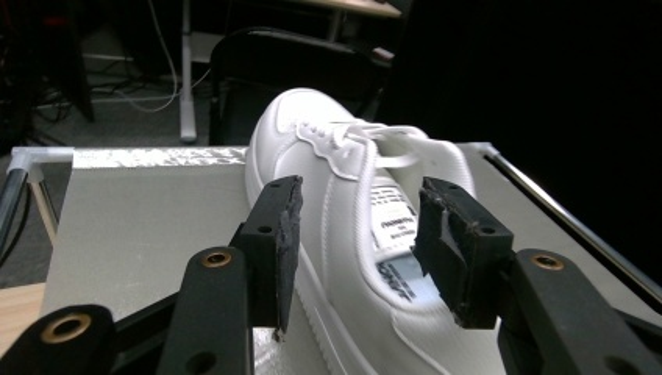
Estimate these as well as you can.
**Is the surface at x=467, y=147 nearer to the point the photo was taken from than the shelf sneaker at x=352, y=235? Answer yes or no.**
no

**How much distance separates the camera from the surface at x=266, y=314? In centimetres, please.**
7.8 centimetres

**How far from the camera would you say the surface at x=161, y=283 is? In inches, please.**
7.6 inches

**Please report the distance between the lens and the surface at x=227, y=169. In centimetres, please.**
28.5 centimetres

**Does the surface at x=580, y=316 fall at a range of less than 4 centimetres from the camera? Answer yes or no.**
no

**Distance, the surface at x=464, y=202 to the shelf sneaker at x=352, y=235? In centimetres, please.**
6.9 centimetres

